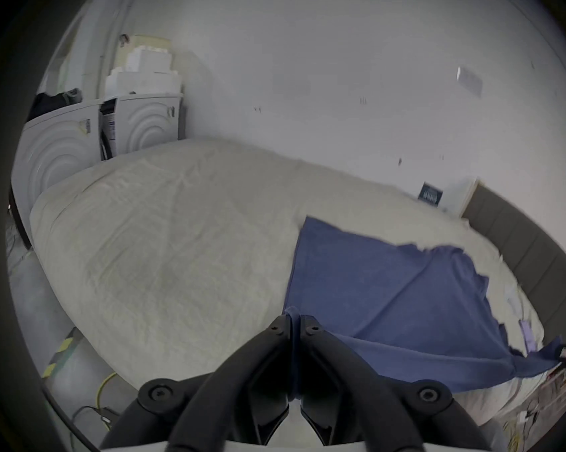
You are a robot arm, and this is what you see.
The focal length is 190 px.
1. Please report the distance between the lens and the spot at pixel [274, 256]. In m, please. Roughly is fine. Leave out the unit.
0.34
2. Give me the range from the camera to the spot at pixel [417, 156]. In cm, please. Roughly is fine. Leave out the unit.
95
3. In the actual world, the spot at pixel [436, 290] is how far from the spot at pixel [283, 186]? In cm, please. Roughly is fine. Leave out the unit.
55
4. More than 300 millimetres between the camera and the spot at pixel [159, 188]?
Yes
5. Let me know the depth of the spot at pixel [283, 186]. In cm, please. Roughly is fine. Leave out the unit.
63
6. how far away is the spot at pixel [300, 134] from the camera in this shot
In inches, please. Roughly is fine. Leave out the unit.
44
